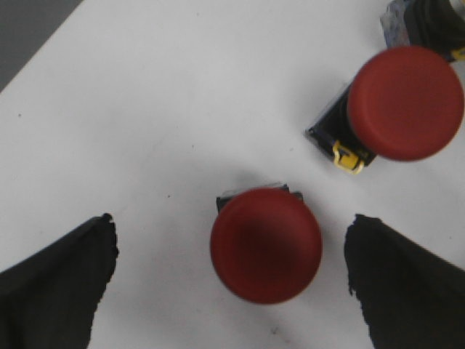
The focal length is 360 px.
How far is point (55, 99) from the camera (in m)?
0.199
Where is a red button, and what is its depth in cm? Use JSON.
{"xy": [267, 245], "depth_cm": 12.1}
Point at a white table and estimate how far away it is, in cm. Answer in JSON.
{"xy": [168, 109], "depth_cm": 19.8}
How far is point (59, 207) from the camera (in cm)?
19.7
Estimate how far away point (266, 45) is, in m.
0.198
